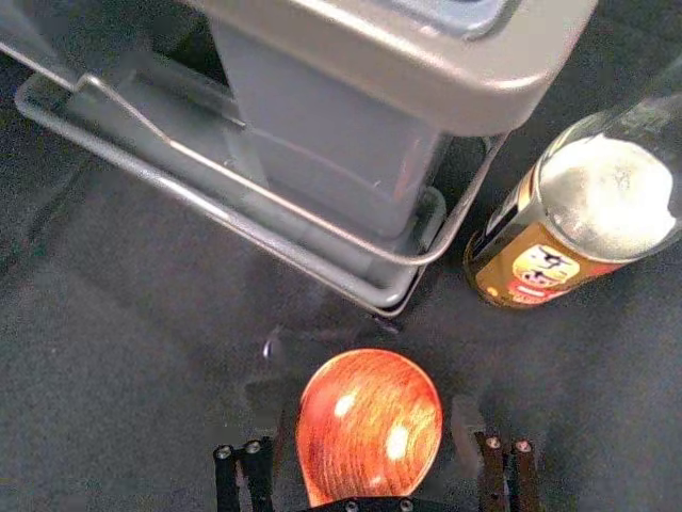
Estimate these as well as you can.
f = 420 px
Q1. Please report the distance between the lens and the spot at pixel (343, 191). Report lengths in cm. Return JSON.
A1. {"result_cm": 13.3}

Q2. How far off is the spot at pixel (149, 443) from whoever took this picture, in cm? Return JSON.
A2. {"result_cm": 19.7}

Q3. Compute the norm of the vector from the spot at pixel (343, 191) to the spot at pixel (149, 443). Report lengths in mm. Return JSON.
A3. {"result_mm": 156}

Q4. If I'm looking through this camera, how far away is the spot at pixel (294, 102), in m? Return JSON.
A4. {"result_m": 0.102}

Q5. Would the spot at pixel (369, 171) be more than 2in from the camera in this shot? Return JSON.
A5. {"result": true}

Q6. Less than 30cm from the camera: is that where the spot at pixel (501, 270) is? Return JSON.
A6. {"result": true}

